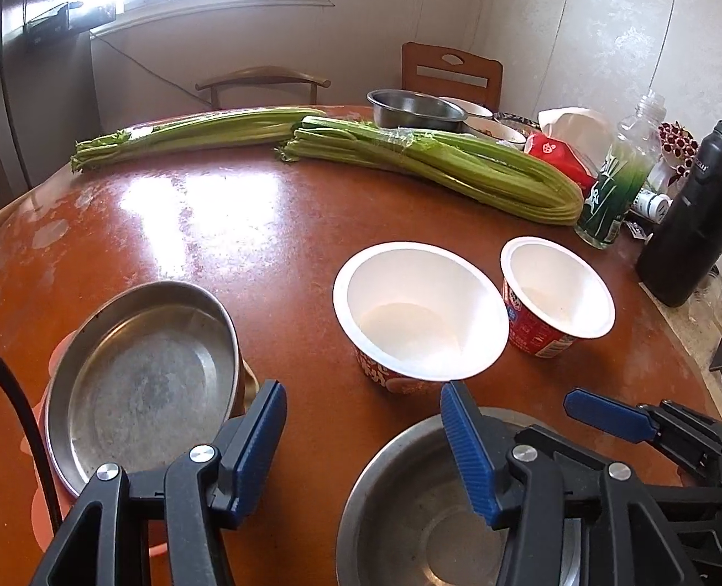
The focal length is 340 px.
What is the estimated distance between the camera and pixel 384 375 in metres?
0.195

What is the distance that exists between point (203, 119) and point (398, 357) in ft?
1.403

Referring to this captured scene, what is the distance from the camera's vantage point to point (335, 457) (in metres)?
0.179

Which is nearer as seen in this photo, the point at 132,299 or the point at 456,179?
the point at 132,299

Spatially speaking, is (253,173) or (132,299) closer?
(132,299)

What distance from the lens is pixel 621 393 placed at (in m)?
0.224

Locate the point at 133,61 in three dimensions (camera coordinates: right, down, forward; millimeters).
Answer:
(-826, -841, 800)

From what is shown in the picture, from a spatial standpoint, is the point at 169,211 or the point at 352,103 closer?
the point at 169,211

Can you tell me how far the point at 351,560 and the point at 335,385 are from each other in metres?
0.117

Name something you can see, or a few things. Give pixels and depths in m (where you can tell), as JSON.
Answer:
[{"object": "steel basin", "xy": [414, 110]}, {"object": "green bottle", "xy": [619, 184], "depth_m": 0.311}, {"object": "steel plate", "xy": [144, 383], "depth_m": 0.161}, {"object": "red tissue pack", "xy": [558, 151], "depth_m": 0.401}, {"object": "steel bowl", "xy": [425, 538], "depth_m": 0.148}, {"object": "round brown table", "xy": [237, 245], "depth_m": 0.294}]

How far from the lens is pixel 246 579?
122mm

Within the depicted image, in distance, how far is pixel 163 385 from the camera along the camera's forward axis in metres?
0.160

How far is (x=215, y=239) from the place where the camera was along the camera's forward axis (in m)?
0.296

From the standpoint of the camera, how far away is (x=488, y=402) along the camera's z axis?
0.214m

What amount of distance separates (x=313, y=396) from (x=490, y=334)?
0.116 meters

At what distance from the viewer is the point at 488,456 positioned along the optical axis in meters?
0.074

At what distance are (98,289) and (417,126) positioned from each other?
0.456 meters

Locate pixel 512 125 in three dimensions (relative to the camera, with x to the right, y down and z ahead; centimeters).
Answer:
(30.8, -34.5, 58.5)
